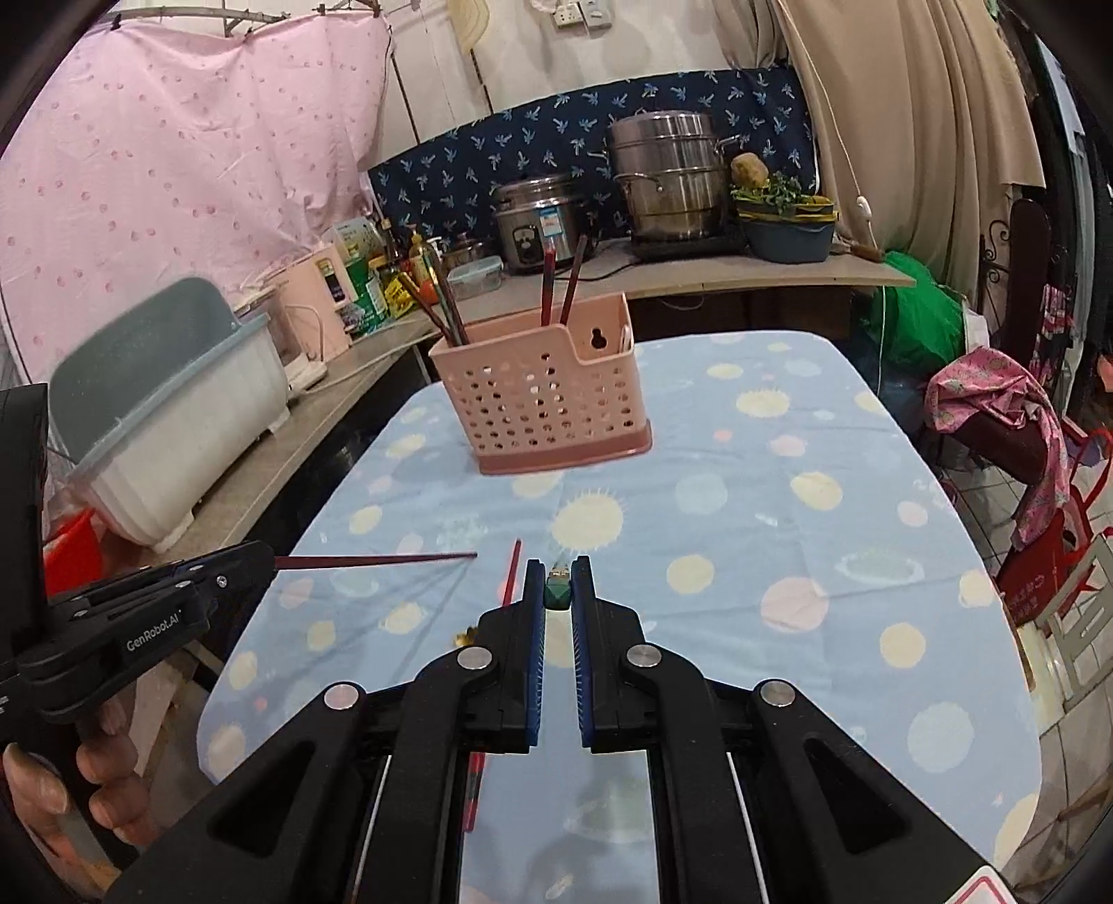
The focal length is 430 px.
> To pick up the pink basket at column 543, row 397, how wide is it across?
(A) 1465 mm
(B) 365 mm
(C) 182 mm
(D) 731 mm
(C) 182 mm
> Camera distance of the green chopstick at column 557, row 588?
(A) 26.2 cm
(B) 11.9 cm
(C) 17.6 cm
(B) 11.9 cm
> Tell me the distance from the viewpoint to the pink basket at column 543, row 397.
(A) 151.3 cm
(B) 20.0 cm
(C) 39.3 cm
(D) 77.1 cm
(C) 39.3 cm
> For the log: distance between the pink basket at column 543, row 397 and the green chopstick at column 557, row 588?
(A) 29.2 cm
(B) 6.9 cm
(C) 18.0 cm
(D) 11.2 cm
(A) 29.2 cm
